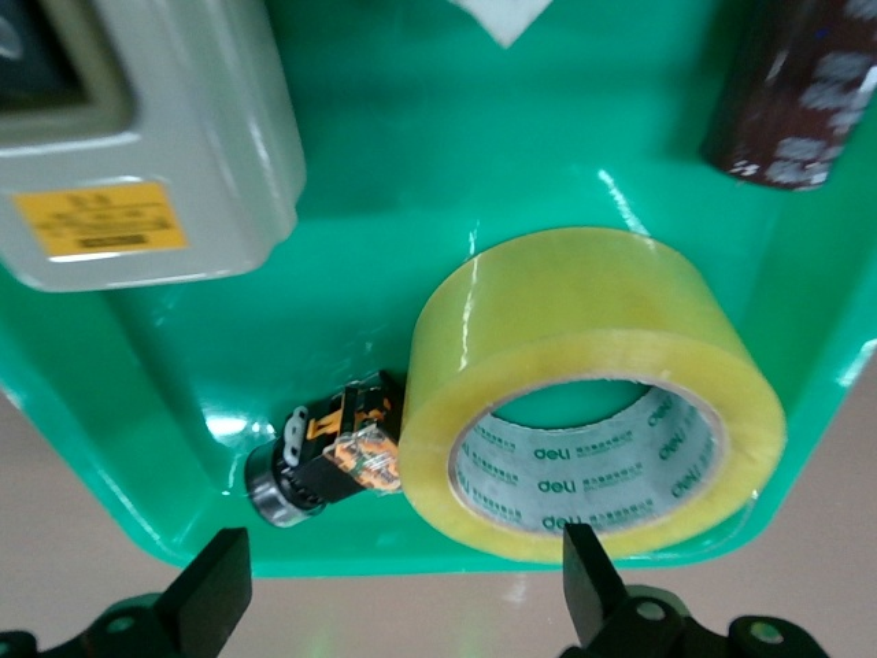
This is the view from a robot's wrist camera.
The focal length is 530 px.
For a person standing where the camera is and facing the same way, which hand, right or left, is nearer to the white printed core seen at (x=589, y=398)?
Right
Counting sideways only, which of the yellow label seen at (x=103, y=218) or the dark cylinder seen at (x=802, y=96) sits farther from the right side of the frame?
The yellow label
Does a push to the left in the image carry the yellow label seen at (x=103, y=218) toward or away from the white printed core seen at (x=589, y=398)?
Away from
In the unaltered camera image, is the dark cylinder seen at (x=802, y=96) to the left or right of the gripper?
Right
